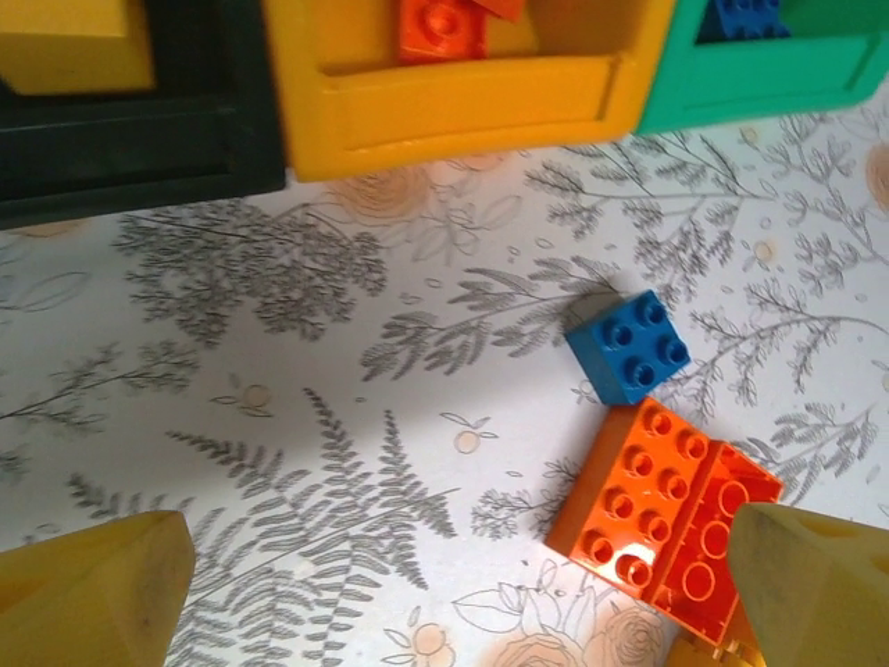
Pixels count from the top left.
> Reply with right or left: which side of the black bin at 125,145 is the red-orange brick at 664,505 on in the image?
Right
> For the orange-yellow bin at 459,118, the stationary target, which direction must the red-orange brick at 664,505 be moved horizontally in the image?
Left
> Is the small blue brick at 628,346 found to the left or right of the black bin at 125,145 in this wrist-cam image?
Right
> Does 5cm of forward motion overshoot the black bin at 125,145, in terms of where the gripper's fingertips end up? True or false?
False
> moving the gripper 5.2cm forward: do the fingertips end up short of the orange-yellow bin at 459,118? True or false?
True
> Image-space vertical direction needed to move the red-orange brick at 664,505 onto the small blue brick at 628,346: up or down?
Up
